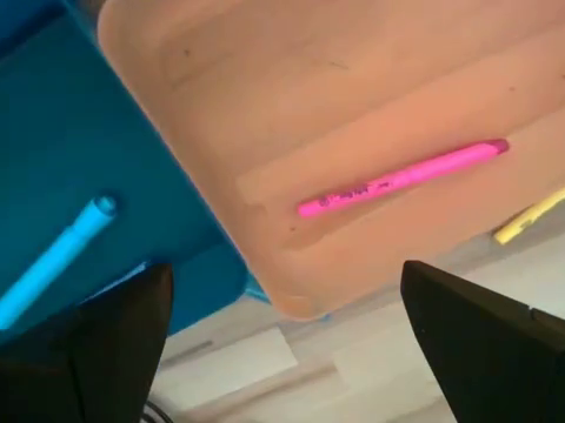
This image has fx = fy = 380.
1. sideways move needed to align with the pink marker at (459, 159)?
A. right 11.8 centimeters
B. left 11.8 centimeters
A. right 11.8 centimeters
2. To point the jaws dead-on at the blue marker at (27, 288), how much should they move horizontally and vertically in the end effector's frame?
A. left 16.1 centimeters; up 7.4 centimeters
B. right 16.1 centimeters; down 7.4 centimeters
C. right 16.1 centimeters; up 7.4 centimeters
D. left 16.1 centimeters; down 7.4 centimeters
D. left 16.1 centimeters; down 7.4 centimeters
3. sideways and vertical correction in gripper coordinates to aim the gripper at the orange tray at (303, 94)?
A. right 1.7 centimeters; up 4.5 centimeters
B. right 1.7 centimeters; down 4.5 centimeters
A. right 1.7 centimeters; up 4.5 centimeters
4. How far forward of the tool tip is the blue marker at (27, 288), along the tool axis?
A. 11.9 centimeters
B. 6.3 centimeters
A. 11.9 centimeters
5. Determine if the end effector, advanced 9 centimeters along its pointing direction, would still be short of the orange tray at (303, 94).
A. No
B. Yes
B. Yes
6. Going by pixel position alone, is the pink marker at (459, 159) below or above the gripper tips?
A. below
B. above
B. above
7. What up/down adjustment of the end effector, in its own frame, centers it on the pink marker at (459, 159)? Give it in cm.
Up 0.6 centimeters.
